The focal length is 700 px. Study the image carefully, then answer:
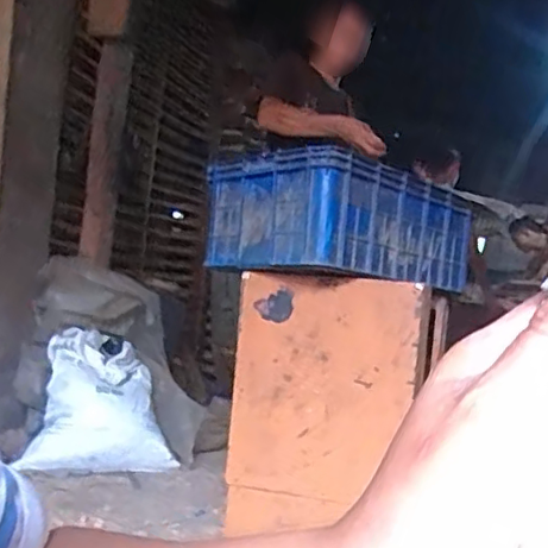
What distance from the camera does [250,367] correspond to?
1585mm

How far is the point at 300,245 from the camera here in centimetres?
148.3

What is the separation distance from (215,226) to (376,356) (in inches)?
20.72

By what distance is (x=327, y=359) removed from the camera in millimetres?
1525

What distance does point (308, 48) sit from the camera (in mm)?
2804

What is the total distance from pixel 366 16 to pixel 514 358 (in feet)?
8.109

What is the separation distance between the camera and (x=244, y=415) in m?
1.549

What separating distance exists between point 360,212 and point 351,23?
132.6cm

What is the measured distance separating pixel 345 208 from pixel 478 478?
1.311 metres

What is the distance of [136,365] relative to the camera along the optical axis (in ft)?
8.645

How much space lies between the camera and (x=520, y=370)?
0.586 feet

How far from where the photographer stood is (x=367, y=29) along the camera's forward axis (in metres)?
2.565

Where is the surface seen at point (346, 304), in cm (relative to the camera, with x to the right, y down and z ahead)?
(16.3, 7.1, 153.3)

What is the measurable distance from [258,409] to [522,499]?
1.399 metres

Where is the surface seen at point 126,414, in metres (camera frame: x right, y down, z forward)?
(-0.522, 0.506, 2.503)

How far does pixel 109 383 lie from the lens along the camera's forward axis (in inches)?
99.25

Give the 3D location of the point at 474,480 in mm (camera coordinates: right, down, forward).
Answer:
(54, 55, 177)

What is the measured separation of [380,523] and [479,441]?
0.035 metres
